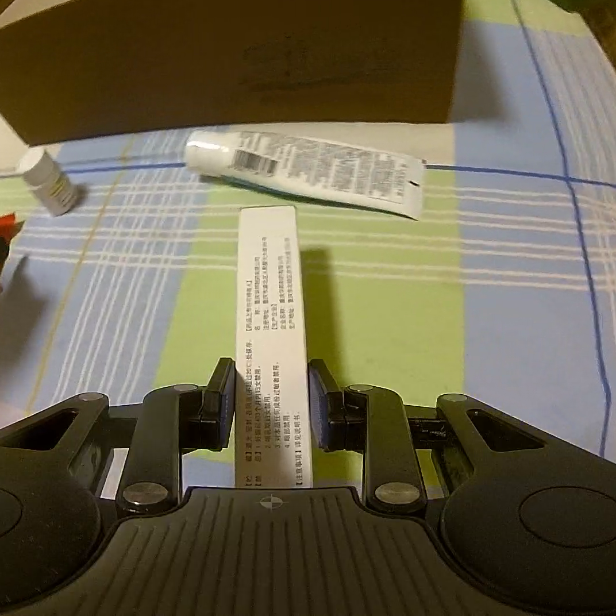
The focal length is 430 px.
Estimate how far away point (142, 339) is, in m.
0.221
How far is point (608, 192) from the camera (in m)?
0.205
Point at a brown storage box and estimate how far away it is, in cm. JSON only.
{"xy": [174, 15], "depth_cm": 20.2}
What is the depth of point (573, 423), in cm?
15.5
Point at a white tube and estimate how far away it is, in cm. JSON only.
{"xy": [327, 170], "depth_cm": 24.2}
